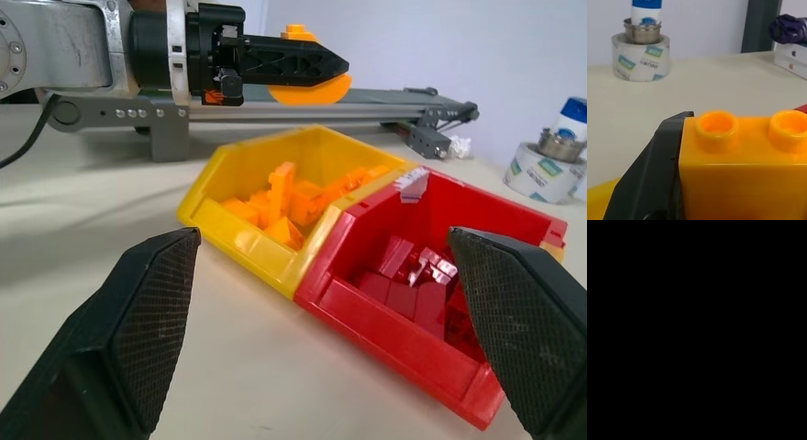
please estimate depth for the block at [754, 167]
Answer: 6.4 centimetres
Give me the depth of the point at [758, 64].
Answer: 59.6 centimetres
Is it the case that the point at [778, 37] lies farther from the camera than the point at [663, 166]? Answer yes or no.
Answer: yes
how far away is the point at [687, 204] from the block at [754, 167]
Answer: 1.8 centimetres
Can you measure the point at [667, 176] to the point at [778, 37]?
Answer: 51.4 centimetres
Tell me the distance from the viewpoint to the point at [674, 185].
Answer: 6.4 centimetres
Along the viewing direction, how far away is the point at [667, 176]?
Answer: 6.5 centimetres
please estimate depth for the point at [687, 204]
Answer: 7.0 centimetres
